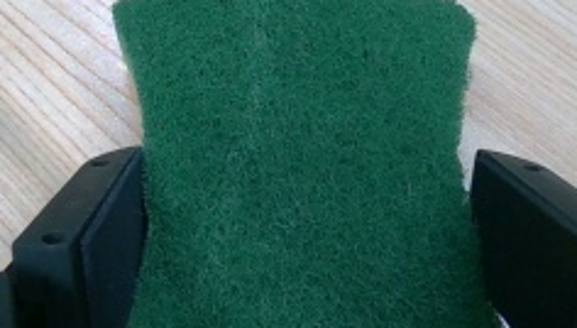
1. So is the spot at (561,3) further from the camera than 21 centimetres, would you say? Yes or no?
No.
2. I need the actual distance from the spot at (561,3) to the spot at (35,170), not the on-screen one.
Around 14.8 centimetres.
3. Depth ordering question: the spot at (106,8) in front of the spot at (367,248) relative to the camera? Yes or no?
No.
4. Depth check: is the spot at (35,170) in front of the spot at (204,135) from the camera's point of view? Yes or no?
No.
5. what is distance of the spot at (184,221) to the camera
8.8 centimetres, roughly.
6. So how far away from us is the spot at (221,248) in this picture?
It's roughly 8.5 centimetres from the lens.
